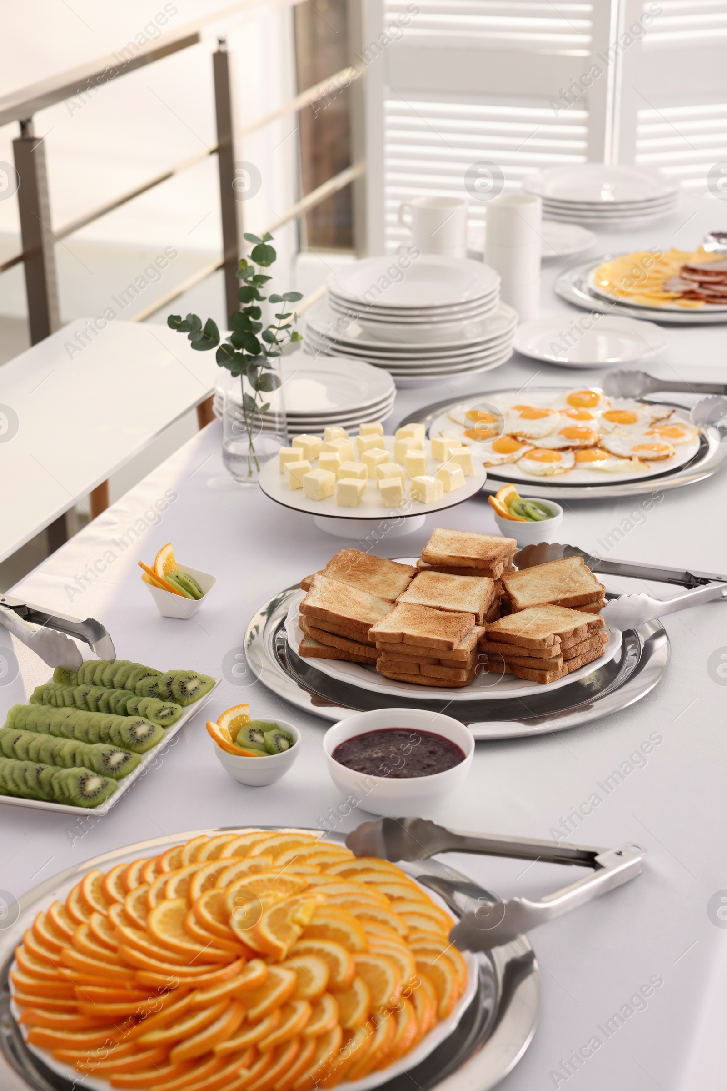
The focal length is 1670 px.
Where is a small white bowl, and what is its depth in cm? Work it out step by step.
Position in the image: (387, 786)
Edges: (328, 766), (472, 757)
Size in the image = √((472 − 328)² + (766 − 757)²) = 144 px
Physical size ≈ 11.4 cm
Distance = focal length × physical size / size in the image = 1670 × 11.4 / 144 = 132.2 cm
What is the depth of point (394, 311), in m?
2.145
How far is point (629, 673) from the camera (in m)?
1.483
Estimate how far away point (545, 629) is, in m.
1.453
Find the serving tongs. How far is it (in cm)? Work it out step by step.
Position in the image: (479, 901)
Edges: (352, 851), (640, 873)
Size in the image = √((640 − 352)² + (873 − 851)²) = 289 px
Physical size ≈ 21.5 cm
Distance = focal length × physical size / size in the image = 1670 × 21.5 / 289 = 124.2 cm
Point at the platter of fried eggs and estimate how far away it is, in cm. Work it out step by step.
Position in the image: (569, 435)
Edges: (430, 429), (698, 444)
Size in the image = √((698 − 430)² + (444 − 429)²) = 268 px
Physical size ≈ 31.4 cm
Distance = focal length × physical size / size in the image = 1670 × 31.4 / 268 = 195.7 cm
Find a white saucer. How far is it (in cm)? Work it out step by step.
Position in the image: (591, 342)
Edges: (514, 343), (669, 339)
Size in the image = √((669 − 514)² + (343 − 339)²) = 155 px
Physical size ≈ 21.4 cm
Distance = focal length × physical size / size in the image = 1670 × 21.4 / 155 = 230.6 cm
